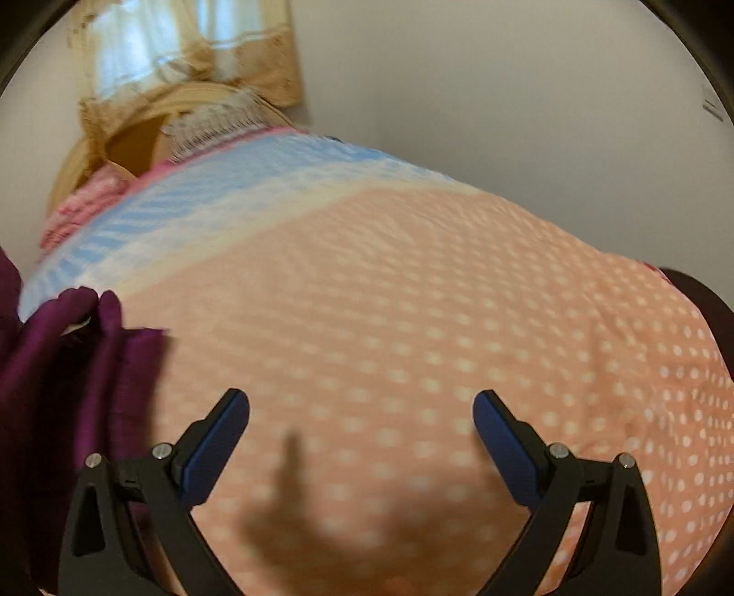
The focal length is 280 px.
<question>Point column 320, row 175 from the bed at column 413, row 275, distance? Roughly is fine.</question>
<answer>Around 32 cm, point to point.</answer>
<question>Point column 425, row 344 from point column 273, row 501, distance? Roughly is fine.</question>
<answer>Around 13 cm, point to point.</answer>
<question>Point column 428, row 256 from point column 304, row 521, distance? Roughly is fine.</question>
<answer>Around 21 cm, point to point.</answer>
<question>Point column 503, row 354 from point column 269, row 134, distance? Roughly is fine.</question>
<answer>Around 128 cm, point to point.</answer>
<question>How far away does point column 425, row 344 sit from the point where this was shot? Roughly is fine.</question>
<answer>17 cm from the camera.</answer>
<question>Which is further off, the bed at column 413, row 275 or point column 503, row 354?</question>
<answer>I think the bed at column 413, row 275.</answer>
